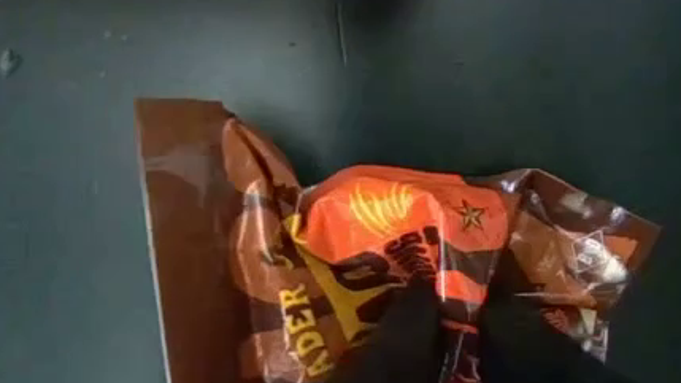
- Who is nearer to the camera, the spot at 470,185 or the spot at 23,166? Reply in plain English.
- Going with the spot at 470,185.
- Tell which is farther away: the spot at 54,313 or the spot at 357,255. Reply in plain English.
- It would be the spot at 54,313.
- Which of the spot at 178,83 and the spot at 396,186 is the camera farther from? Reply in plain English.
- My answer is the spot at 178,83.
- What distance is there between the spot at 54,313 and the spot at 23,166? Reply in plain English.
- About 1.4 inches apart.
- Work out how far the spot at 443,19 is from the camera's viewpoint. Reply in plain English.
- It's about 4.6 inches away.
